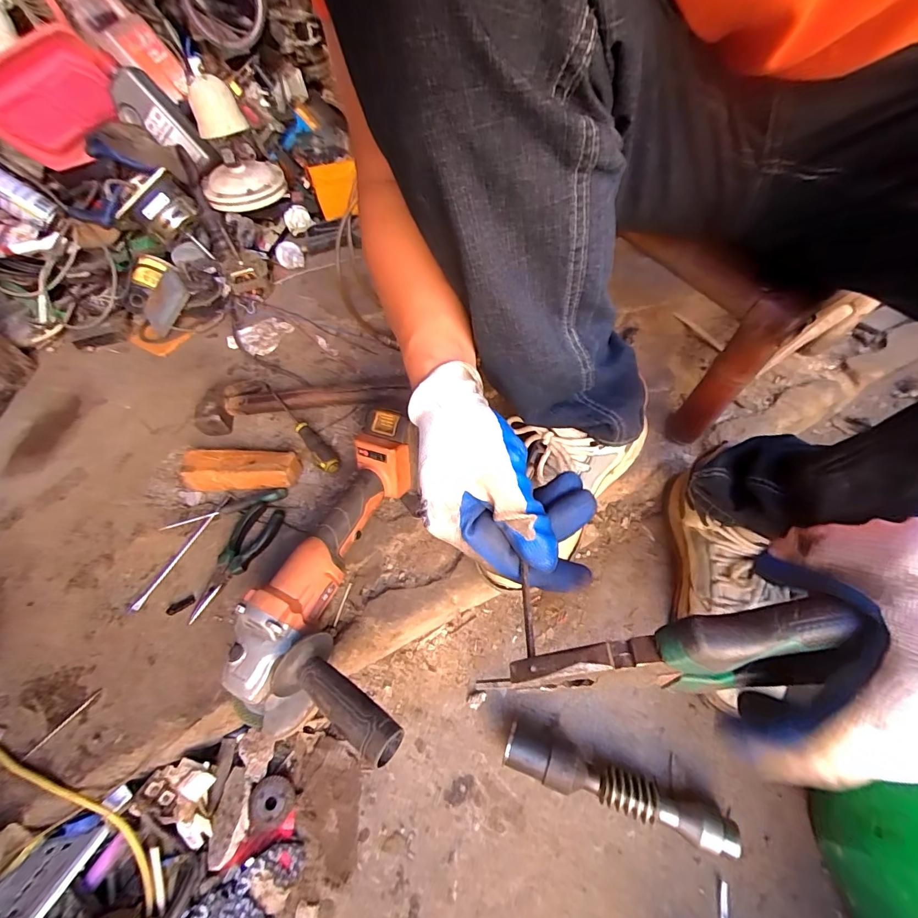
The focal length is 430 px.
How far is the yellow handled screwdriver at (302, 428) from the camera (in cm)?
65.3
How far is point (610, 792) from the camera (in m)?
0.388
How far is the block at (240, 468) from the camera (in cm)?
61.6
